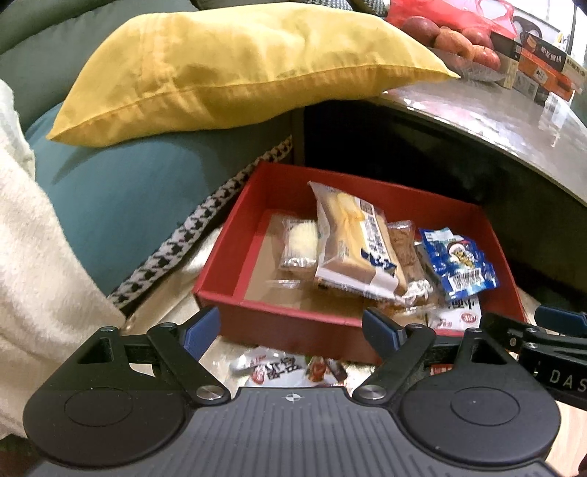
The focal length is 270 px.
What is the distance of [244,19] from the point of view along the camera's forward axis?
0.674ft

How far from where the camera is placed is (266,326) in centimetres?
19.1

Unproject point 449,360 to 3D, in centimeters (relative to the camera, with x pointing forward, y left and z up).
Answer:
(8.5, -6.0, -4.3)

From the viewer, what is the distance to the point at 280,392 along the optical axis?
0.06m

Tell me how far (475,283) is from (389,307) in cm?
9.1

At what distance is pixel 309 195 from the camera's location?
0.32m

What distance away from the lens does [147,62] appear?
17.4 cm

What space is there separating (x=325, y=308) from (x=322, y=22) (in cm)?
29.3

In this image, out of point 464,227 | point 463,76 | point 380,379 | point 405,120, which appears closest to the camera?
point 380,379

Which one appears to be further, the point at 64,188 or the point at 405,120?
the point at 405,120

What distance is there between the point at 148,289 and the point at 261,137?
0.21 meters

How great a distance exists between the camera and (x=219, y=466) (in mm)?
37

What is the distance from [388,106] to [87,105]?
0.983 feet

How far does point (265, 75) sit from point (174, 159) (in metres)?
0.11

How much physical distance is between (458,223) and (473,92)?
0.23m

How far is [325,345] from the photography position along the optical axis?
0.20 meters

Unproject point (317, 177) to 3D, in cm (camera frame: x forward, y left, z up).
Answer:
(29.8, -2.8, 7.9)

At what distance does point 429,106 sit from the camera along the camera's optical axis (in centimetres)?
24.5

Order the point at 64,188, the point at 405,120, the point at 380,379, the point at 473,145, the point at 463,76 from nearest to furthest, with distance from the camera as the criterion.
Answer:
1. the point at 380,379
2. the point at 64,188
3. the point at 473,145
4. the point at 405,120
5. the point at 463,76

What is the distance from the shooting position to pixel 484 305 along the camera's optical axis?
235mm

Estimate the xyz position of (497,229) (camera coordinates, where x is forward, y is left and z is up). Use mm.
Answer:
(278, -263, 24)

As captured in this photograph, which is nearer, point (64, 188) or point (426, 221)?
point (64, 188)
